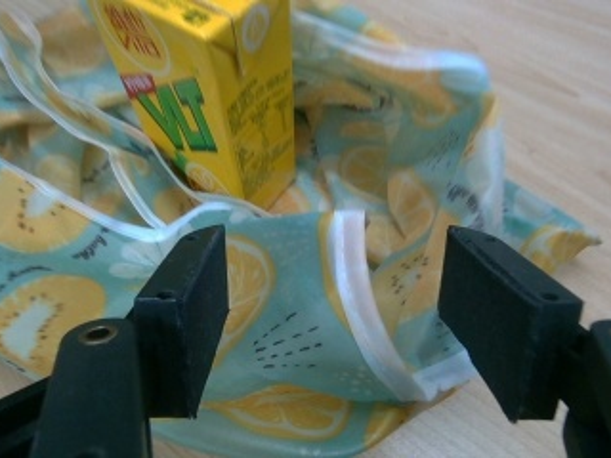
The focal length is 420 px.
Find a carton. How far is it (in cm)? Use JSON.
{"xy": [199, 52], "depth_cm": 13.3}
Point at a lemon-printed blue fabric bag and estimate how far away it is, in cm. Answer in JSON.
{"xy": [48, 208], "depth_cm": 16.3}
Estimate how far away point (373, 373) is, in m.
0.120
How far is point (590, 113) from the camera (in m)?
0.251
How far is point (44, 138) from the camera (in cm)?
22.2
